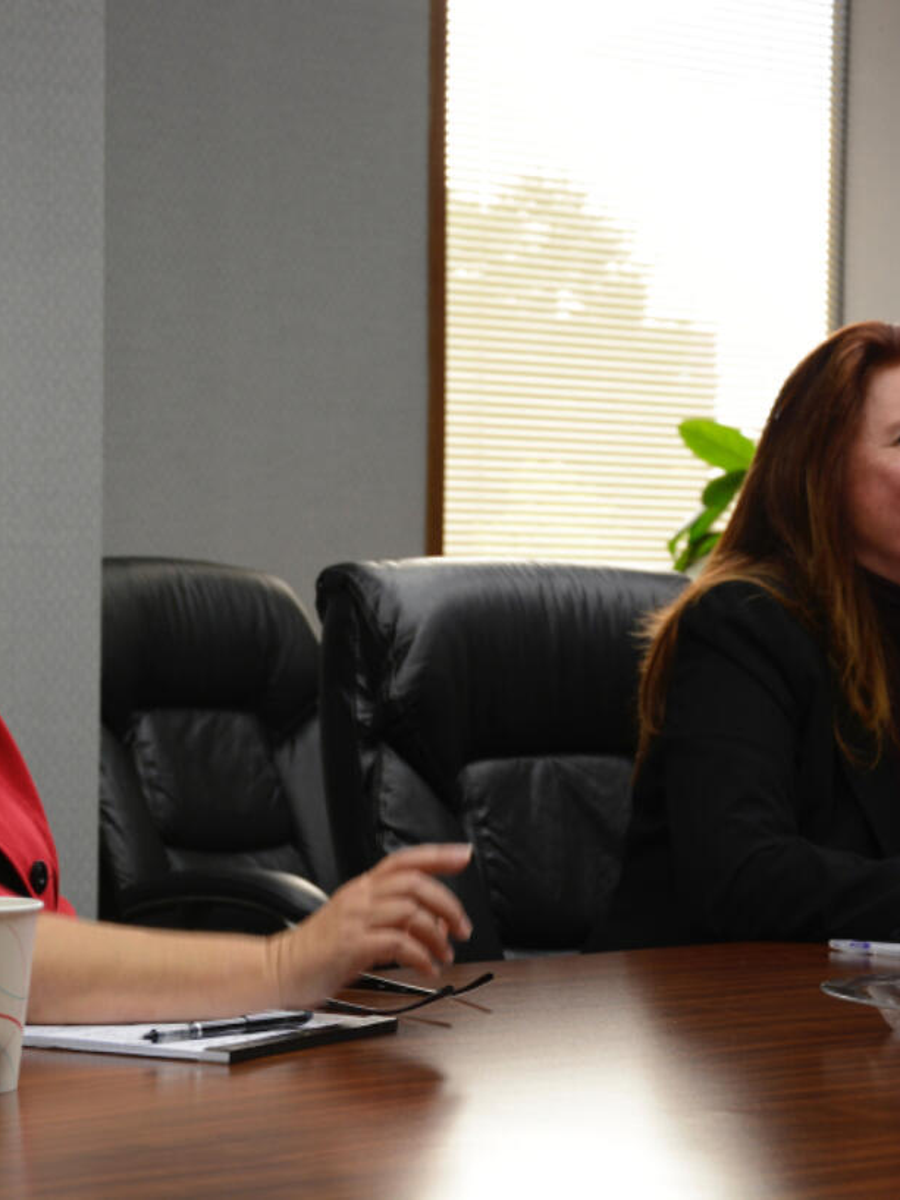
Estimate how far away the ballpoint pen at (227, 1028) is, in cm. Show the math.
Edges: (142, 1037), (311, 1017)
True size parallel to the image plane ≈ 9.4 cm
Size in pixels = √((311 - 142)² + (1037 - 1017)²) = 170 px
Focal length ≈ 4140 px
Depth = focal length · true size / size in pixels = 4140 · 9.4 / 170 = 228.9 cm
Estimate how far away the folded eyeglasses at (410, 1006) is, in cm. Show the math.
Edges: (321, 1010), (493, 980)
True size parallel to the image plane ≈ 10.2 cm
Size in pixels = √((493 - 321)² + (1010 - 980)²) = 175 px
Depth = focal length · true size / size in pixels = 4140 · 10.2 / 175 = 241.3 cm
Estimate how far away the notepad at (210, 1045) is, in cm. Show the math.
Edges: (24, 1048), (396, 1029)
True size parallel to the image plane ≈ 20.3 cm
Size in pixels = √((396 - 24)² + (1048 - 1029)²) = 372 px
Depth = focal length · true size / size in pixels = 4140 · 20.3 / 372 = 225.9 cm
